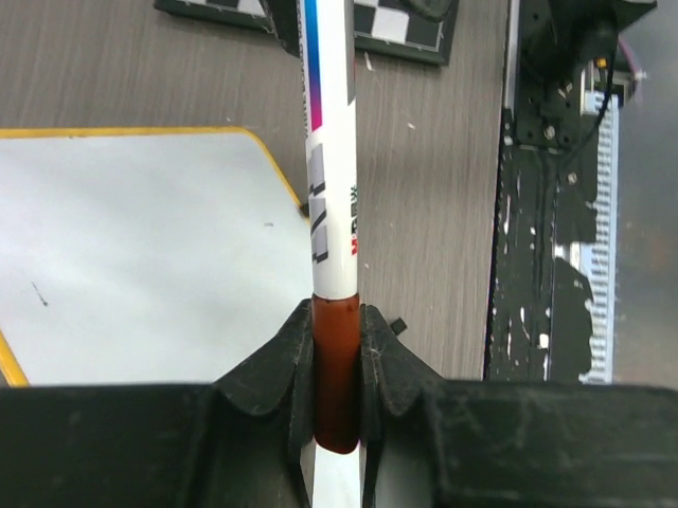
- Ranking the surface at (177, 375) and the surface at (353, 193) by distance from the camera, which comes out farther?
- The surface at (177, 375).
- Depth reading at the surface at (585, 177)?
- 0.488 metres.
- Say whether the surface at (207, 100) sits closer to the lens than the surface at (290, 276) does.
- No.
